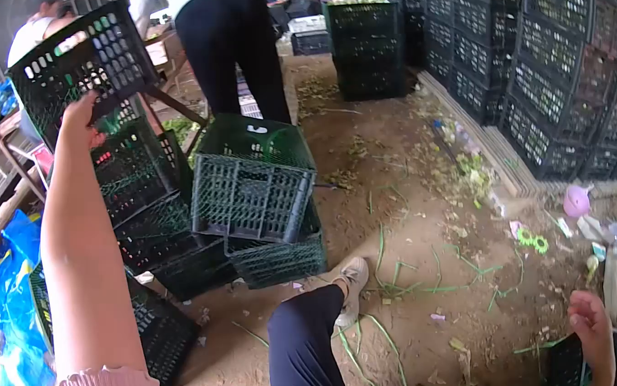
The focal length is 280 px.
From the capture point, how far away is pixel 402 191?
1227 millimetres

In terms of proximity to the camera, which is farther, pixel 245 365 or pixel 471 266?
pixel 471 266

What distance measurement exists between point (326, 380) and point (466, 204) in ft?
3.321

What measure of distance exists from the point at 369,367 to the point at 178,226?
700 millimetres

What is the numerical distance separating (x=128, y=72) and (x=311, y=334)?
63.0 centimetres

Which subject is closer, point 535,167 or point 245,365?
point 245,365

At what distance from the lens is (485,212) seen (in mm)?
1060

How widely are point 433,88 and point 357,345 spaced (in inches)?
67.37

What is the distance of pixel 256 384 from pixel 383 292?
1.678 ft

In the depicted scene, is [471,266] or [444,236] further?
[444,236]

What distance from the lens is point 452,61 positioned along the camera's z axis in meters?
1.520

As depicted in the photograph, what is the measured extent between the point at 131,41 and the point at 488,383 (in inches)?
51.13

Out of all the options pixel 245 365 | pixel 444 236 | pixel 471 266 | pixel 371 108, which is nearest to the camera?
pixel 245 365

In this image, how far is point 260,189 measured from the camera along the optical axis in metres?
0.684

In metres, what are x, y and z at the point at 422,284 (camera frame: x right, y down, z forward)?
(0.391, 0.303, 0.871)

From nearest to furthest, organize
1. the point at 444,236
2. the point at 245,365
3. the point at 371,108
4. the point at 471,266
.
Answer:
the point at 245,365, the point at 471,266, the point at 444,236, the point at 371,108

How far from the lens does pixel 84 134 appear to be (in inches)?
11.07

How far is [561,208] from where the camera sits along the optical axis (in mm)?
995

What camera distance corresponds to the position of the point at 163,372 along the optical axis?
692 mm

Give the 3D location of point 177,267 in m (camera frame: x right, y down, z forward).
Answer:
(-0.443, 0.243, 0.858)

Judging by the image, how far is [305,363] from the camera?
408 mm

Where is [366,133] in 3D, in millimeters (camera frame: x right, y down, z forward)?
(338, -354, 1615)

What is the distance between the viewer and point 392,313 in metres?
0.820
